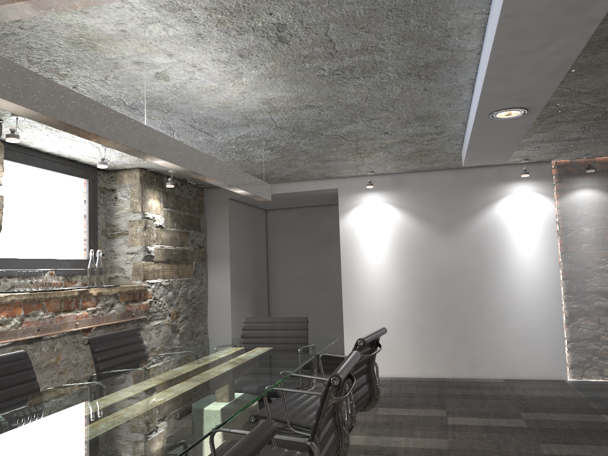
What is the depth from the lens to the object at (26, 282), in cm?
359.6
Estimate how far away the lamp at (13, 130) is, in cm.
317.4
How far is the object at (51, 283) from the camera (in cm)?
380.3
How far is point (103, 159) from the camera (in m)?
3.98
